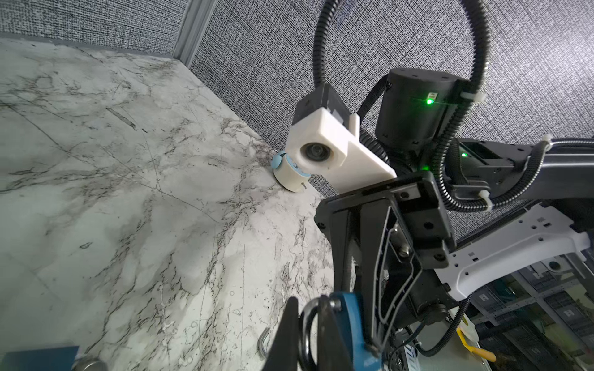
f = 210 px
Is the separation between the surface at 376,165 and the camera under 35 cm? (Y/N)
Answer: Y
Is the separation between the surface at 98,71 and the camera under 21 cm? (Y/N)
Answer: N
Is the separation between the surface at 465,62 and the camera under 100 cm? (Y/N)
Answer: Y
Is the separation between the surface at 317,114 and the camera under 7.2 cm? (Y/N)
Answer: N
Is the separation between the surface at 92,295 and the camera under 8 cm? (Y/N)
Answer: N
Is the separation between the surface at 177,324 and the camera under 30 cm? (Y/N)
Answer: Y
